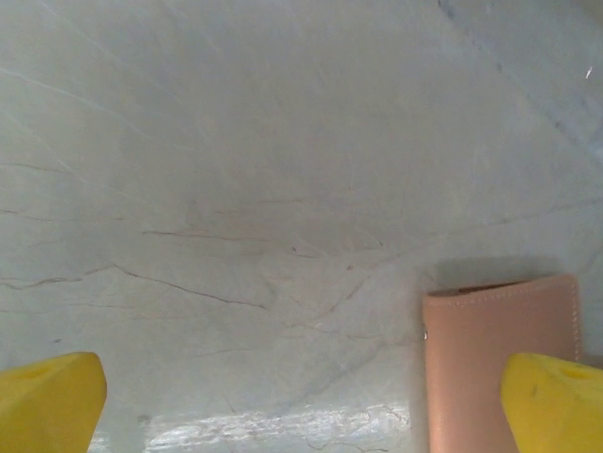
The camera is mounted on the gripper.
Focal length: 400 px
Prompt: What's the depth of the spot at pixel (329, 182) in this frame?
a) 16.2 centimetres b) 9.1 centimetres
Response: a

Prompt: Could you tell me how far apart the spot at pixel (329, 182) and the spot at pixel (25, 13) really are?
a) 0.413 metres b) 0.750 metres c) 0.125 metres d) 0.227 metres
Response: c

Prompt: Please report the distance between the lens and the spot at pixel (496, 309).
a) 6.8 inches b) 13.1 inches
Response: a

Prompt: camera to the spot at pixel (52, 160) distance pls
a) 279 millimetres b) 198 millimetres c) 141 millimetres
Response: c

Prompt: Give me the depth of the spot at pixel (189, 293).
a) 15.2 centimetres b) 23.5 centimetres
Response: a

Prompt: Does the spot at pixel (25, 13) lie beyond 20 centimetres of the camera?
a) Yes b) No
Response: b

